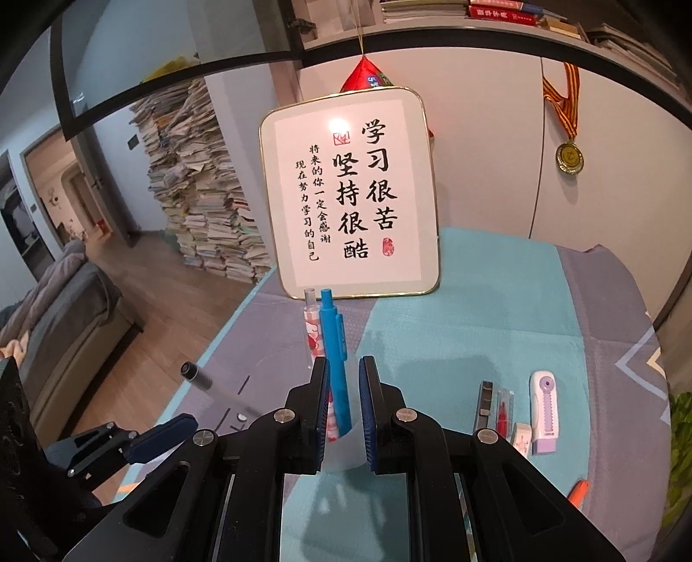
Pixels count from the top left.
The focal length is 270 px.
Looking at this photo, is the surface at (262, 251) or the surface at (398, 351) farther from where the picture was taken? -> the surface at (262, 251)
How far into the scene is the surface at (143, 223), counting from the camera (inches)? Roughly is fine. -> 88 inches
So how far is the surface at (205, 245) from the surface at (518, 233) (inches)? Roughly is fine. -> 53 inches
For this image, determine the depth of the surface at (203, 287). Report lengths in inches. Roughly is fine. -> 52 inches
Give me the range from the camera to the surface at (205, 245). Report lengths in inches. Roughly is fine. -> 49 inches
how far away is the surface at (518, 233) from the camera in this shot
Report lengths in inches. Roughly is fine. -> 20 inches
